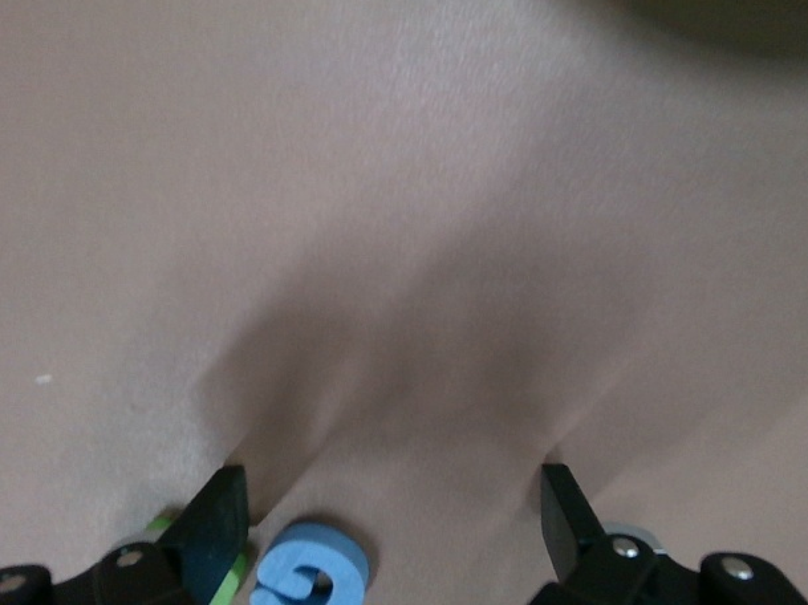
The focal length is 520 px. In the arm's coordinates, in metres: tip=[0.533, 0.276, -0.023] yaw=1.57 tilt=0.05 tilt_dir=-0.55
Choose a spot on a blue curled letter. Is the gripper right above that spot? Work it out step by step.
Blue curled letter: pixel (305, 551)
Spot straight below the gripper: (393, 475)
Error right in the image ≈ -0.023 m
Error up in the image ≈ -0.009 m
Image right, in the arm's axes = (cos(yaw), sin(yaw)) = (cos(1.57), sin(1.57)) = (0.001, 1.000)
Image up, in the arm's axes = (-sin(yaw), cos(yaw)) = (-1.000, 0.001)
Move = error right × image right + error up × image up = -0.023 × (0.001, 1.000) + (-0.009) × (-1.000, 0.001) = (0.009, -0.023) m
New position = tip + move = (0.533, 0.276) + (0.009, -0.023) = (0.542, 0.253) m
Length of the move = √(0.009² + (-0.023)²) = 0.025 m
Lined up (within 0.02 m)? 0.025 ≥ 0.02, so no
